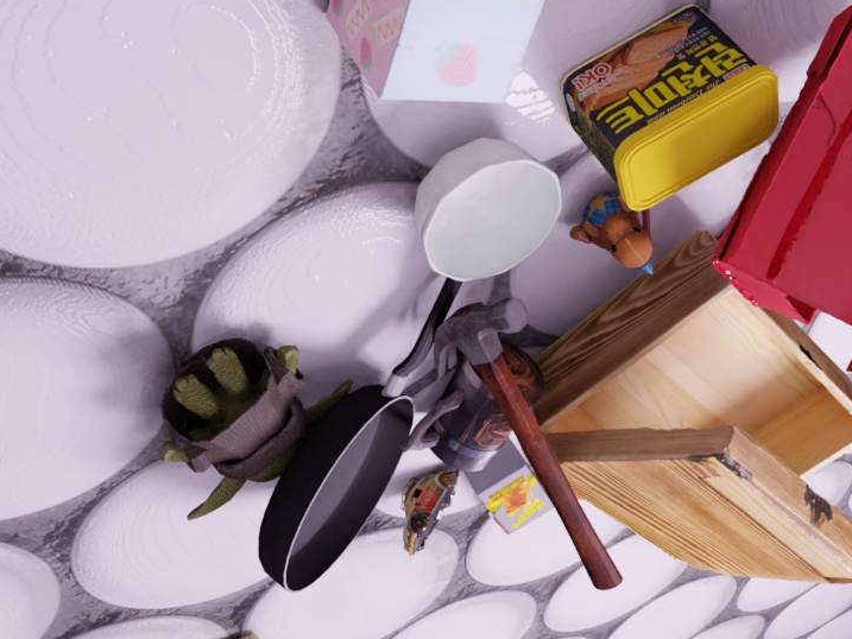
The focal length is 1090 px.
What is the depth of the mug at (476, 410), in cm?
103.0
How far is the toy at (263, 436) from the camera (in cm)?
89.8
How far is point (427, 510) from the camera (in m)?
1.13
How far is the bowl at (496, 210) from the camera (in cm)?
84.0
